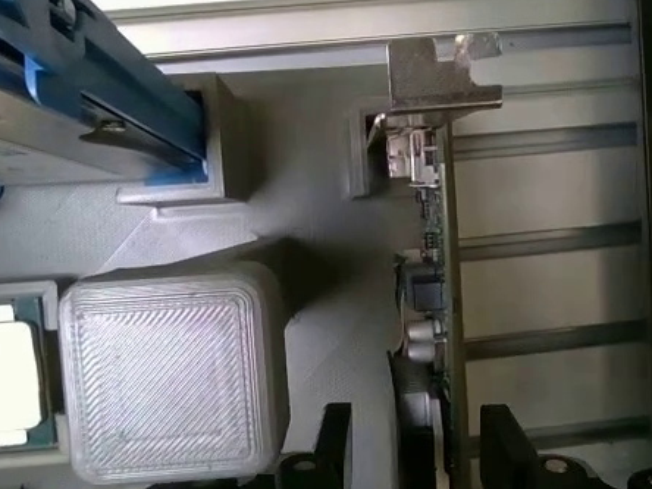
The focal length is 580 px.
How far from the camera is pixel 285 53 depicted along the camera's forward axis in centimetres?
22.1

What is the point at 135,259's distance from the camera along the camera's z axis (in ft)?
0.72

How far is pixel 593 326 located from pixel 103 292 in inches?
7.82

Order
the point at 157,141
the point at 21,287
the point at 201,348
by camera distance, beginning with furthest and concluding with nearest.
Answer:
the point at 21,287
the point at 157,141
the point at 201,348

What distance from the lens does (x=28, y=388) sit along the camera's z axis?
0.20 m

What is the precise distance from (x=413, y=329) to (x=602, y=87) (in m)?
0.14

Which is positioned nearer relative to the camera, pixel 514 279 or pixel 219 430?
pixel 219 430

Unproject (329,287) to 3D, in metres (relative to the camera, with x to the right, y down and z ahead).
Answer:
(0.002, 0.016, 0.218)

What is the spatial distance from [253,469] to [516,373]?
0.554 feet

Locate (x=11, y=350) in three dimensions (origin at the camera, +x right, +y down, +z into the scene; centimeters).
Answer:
(-10.6, 3.6, 20.4)

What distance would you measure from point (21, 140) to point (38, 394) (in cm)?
11.0

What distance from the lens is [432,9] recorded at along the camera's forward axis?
218 mm

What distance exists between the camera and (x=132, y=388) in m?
0.08

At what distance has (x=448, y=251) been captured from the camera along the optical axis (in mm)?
135

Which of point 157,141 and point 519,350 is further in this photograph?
point 519,350

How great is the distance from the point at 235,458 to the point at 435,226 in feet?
0.28

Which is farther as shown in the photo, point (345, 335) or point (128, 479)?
point (345, 335)

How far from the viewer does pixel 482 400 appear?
0.732ft

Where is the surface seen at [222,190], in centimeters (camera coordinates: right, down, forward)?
(-3.1, -1.7, 17.9)

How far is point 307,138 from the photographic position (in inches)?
8.54

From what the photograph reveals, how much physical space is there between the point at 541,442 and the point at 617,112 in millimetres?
134

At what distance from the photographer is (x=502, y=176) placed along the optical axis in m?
0.22

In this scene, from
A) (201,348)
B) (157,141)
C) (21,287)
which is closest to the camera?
(201,348)
